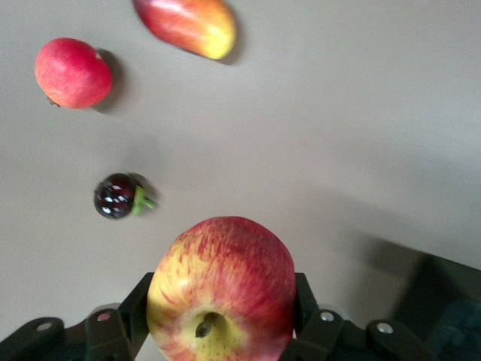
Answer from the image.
Would the plain red fruit at <72, 73> lead if the apple at <221, 295> and the plain red fruit at <72, 73> got reeled in toward the camera together?
No.
Someone told to hand over the right one of the plain red fruit at <72, 73> and the apple at <221, 295>, as seen in this photo, gives the plain red fruit at <72, 73>. Was that wrong?
Yes.
If a depth cutoff kept only the closer of the plain red fruit at <72, 73> and the apple at <221, 295>, would the plain red fruit at <72, 73> be cut out?
Yes.
Nudge the plain red fruit at <72, 73> a little rightward in the picture: are the apple at <221, 295> and the plain red fruit at <72, 73> then closer together or further apart?
Closer together.
In image coordinates where y increases downward, which object has the bigger y value: the apple at <221, 295> or the plain red fruit at <72, 73>?
The apple.
Which of the plain red fruit at <72, 73> or the apple at <221, 295> survives longer if the picture is cropped downward from its top?
The apple.
